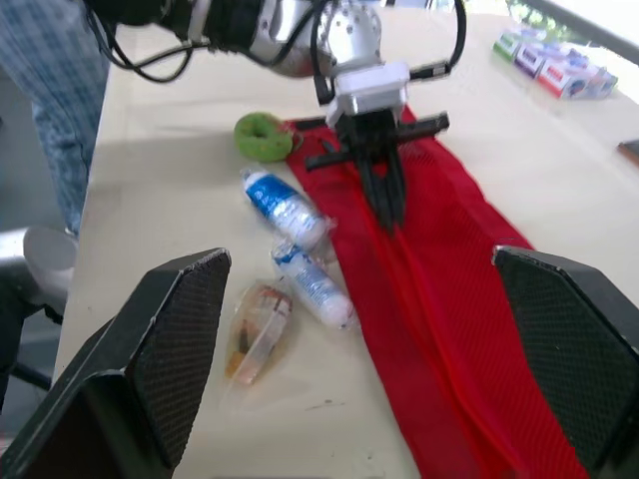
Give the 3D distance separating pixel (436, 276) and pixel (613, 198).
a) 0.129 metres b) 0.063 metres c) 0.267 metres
c
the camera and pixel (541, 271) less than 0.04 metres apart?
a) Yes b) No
b
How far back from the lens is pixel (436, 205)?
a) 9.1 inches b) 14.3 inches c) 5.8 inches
b
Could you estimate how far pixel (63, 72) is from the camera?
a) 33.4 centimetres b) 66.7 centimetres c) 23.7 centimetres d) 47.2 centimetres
b
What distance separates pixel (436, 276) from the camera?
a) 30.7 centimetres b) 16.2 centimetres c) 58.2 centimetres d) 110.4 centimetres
a
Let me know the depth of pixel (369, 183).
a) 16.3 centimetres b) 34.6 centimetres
b
